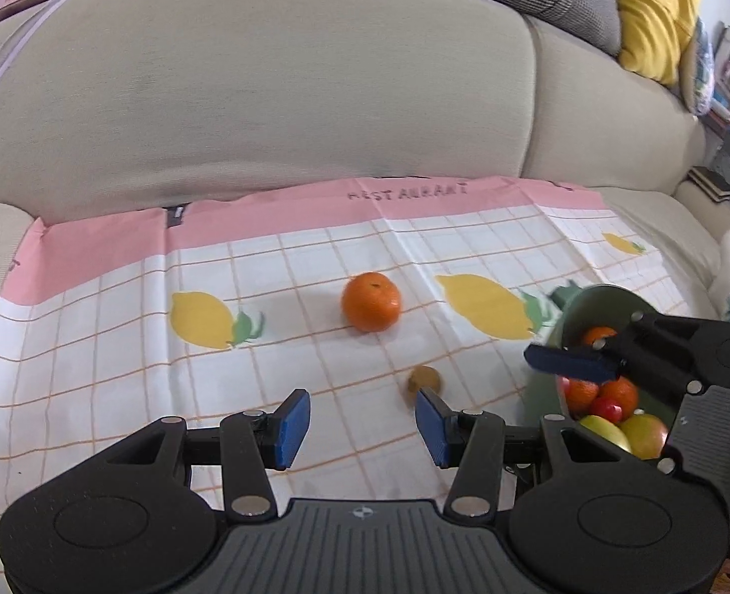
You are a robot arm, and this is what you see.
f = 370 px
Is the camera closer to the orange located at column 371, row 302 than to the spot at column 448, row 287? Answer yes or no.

Yes.

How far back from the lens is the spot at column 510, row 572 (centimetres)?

4.3

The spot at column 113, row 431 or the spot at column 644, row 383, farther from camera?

spot at column 113, row 431

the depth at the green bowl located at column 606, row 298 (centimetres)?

27.1

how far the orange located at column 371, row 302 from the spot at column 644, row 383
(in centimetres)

19.2

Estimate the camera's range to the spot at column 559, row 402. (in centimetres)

19.4

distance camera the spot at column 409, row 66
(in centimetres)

41.8

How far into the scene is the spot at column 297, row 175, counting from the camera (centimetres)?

43.8

